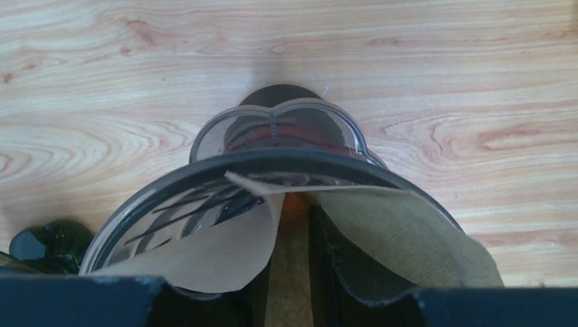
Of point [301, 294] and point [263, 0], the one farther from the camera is point [263, 0].
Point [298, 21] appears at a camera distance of 26.5 centimetres.
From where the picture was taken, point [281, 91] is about 27.9 centimetres away.
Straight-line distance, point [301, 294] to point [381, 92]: 20.5 centimetres.
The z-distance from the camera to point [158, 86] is 28.0 centimetres.
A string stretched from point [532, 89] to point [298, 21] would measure 19.2 centimetres.
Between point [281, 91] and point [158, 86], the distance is 9.6 centimetres.
